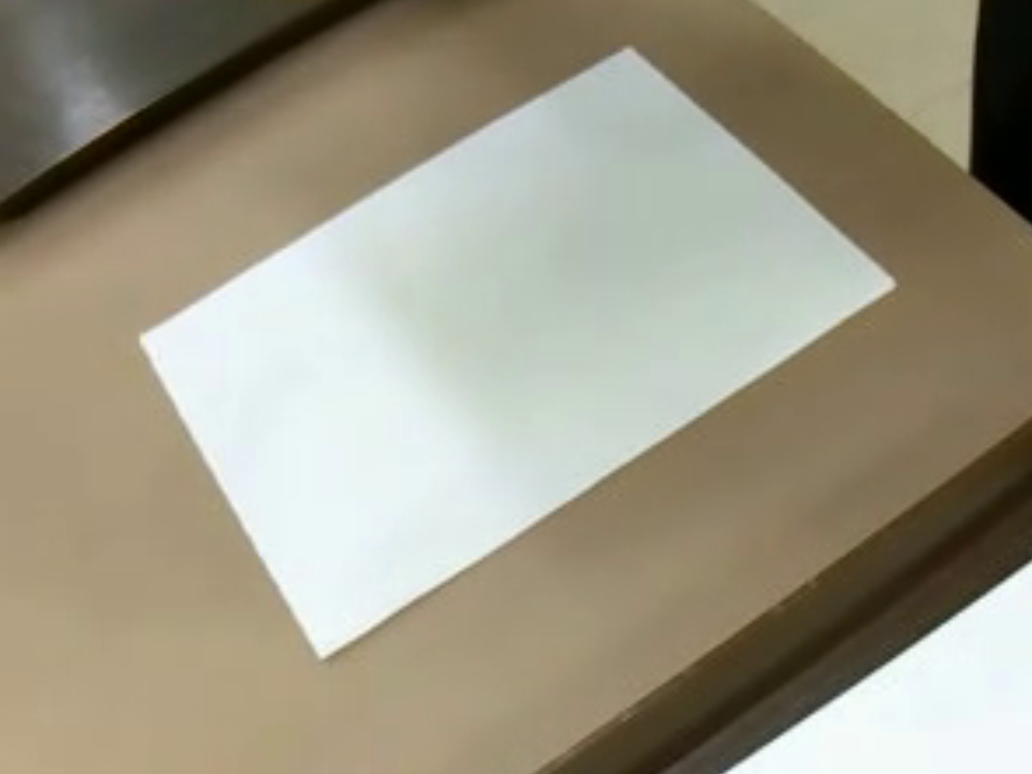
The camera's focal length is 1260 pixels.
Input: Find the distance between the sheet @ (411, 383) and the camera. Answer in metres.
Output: 0.56 metres or so.
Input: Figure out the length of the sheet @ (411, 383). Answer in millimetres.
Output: 294 millimetres, roughly.
